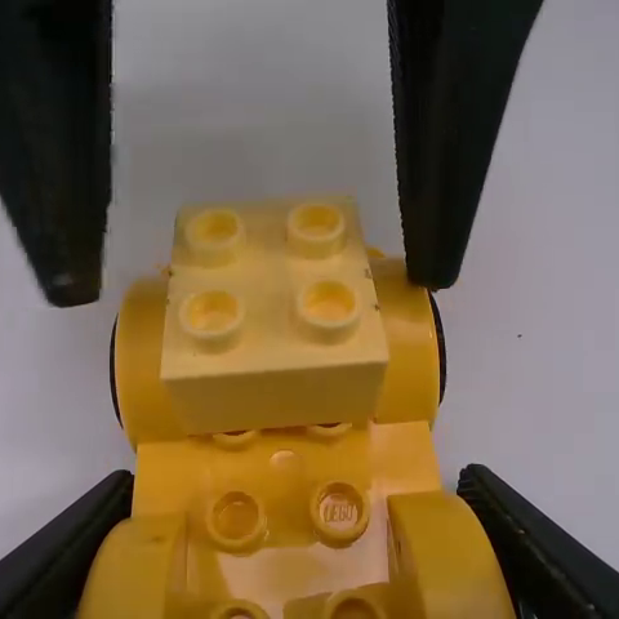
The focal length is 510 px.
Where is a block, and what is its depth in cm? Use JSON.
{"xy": [275, 342], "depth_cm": 7.2}
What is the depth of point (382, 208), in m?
0.141
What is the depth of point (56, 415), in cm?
11.0
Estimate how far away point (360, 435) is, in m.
0.084
